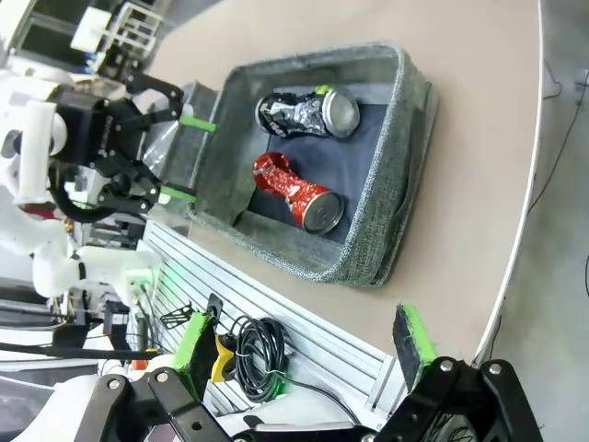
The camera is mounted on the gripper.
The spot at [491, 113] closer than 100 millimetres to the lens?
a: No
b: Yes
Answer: a: No
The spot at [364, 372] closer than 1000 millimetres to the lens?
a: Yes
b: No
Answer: a: Yes
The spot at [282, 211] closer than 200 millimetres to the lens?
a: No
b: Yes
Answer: a: No
